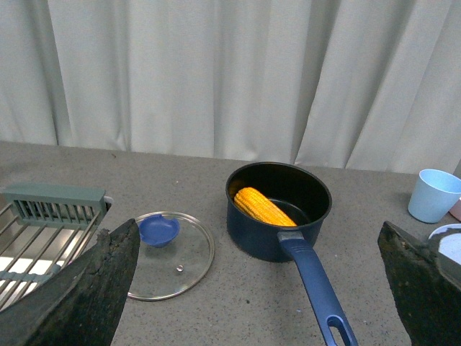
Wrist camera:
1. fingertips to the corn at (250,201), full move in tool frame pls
Right 24 millimetres, down 214 millimetres, forward 326 millimetres.
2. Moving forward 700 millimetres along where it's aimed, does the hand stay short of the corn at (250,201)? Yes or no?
No.
